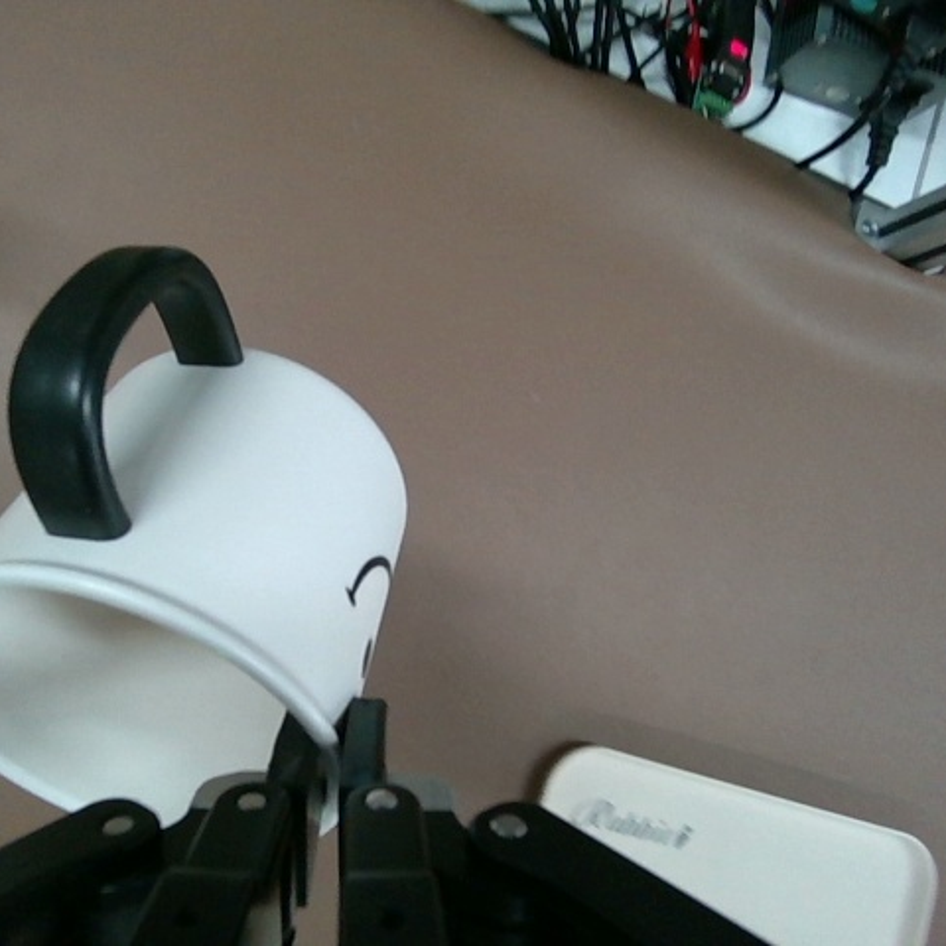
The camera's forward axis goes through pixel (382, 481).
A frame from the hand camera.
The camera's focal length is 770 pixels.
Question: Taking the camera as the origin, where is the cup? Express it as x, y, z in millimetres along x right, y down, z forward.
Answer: (-33, 17, 123)

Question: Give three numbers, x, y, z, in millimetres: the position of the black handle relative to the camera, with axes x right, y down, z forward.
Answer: (-48, -21, 117)

